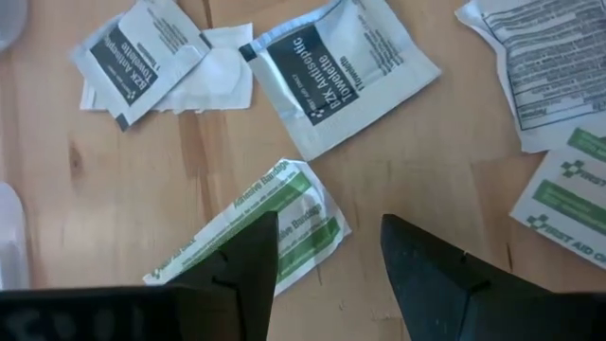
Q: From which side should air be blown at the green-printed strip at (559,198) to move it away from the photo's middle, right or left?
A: Left
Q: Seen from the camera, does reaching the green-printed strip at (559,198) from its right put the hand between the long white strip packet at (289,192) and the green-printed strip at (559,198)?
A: No
